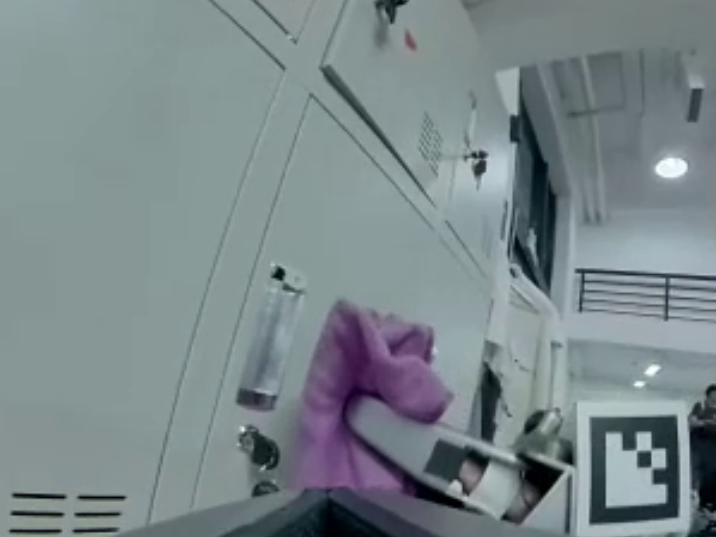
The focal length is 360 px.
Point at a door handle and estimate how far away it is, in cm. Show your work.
Pixel: (269, 336)
Edges: (253, 409), (289, 272)
Apparent size = √((289 - 253)² + (409 - 272)²) = 142 px
True size ≈ 10.8 cm
Distance from the camera = focal length · true size / apparent size = 360 · 10.8 / 142 = 27.4 cm
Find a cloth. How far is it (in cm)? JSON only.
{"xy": [334, 387], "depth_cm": 21.2}
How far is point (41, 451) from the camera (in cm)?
15.3
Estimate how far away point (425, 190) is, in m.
0.442
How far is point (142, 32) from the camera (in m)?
0.166
